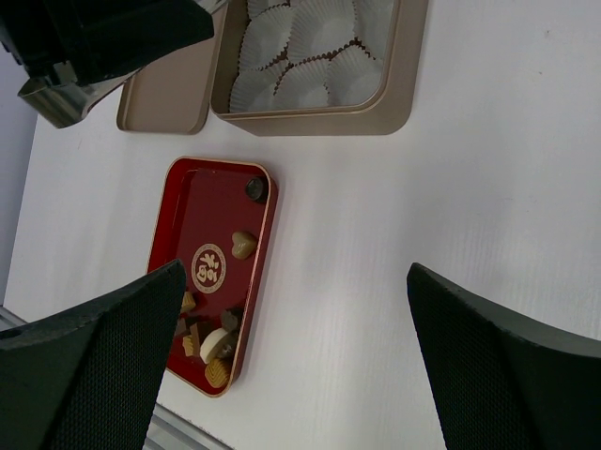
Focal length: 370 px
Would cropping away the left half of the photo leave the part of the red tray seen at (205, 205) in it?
no
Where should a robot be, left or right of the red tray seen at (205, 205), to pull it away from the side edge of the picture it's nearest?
right
